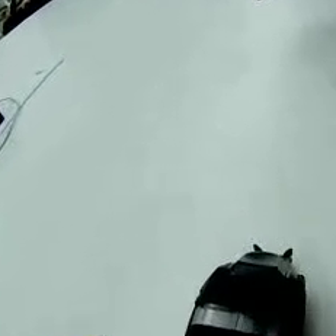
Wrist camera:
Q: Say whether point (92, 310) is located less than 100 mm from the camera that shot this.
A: No
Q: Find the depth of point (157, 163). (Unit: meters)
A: 0.281 m from the camera.
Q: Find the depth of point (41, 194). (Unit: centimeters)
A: Estimated at 31.2 cm.
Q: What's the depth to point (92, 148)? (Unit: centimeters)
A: About 32.8 cm.
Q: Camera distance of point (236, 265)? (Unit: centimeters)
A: The depth is 11.6 cm.
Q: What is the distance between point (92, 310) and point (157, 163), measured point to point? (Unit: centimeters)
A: Best guess: 13.8 cm.
